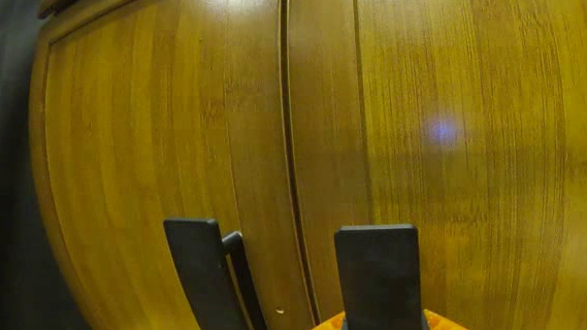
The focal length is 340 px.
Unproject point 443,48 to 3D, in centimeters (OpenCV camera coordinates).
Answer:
(6.5, -6.1, 13.0)

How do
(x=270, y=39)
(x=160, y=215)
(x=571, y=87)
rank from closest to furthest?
(x=571, y=87), (x=270, y=39), (x=160, y=215)

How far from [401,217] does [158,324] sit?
237mm

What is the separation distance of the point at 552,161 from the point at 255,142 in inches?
5.89

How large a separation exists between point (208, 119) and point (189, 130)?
0.64 inches

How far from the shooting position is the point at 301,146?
16.4cm

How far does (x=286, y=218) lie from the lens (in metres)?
0.175

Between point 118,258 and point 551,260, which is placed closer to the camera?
point 551,260

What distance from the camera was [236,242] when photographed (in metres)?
0.185

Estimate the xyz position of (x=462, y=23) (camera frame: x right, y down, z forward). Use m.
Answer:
(0.074, -0.075, 0.124)

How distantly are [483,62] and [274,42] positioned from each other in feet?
0.339

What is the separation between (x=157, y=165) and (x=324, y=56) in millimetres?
130

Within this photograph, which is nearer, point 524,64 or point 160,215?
point 524,64

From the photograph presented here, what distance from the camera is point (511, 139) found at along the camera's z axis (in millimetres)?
126

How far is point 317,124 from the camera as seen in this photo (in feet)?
0.520

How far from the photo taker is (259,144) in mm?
174

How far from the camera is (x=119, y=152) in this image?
217mm

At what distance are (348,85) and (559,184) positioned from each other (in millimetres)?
116

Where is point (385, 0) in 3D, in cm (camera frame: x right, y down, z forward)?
(3.9, -8.9, 13.6)

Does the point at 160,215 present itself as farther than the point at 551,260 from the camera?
Yes

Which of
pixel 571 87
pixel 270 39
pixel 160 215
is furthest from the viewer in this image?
pixel 160 215

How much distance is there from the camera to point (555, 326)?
0.416 feet

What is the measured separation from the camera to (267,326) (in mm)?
195
